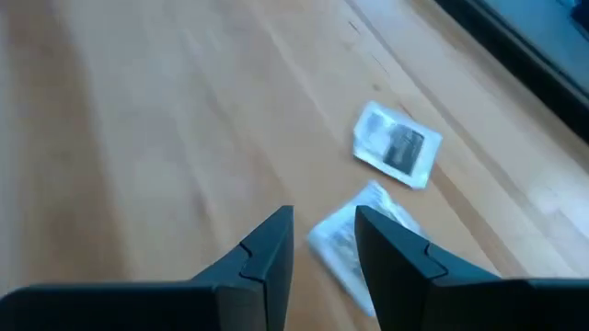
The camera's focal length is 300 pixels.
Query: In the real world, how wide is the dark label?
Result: around 0.020 m
